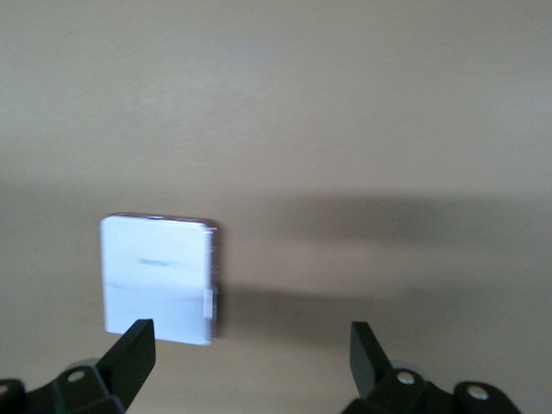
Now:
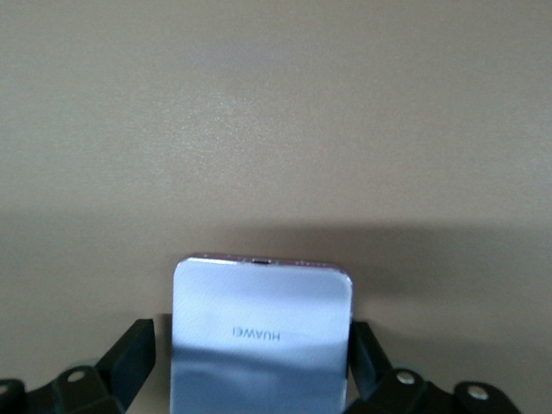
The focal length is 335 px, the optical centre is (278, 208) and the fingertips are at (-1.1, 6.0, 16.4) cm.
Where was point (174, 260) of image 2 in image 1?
[107, 217]
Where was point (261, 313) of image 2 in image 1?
[154, 250]
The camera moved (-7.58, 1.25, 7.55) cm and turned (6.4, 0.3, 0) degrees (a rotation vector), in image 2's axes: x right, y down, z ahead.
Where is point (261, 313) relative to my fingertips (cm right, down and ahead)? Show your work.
In image 1: (154, 250)
Lens distortion: small
Corrected for the turn = (154, 250) rotated by (-6.4, -0.3, 0) degrees = (149, 289)
Shift in x = 149 - 261 = -112 px
Pixels from centre = 149 - 278 = -129 px
Depth = (focal length * move right - pixels from centre * move ahead) / shift = (335 * (-7.58) - (-129) * 7.55) / (-112) = (-2539.3 - (-973.95)) / (-112) = -1565.35 / (-112) = 14.0 cm
Right of the camera = (x - centre x) * depth / focal length = (261 - 278) * 14.0 / 335 = -0.7 cm
Down from the camera = (y - centre y) * depth / focal length = (313 - 208) * 14.0 / 335 = 4.4 cm
From the fingertips = (right, down, depth) - fingertips = (-0.7, 4.4, 14.0) - (-1.1, 6.0, 16.4) = (0.4, -1.6, -2.4) cm
Between the fingers? no
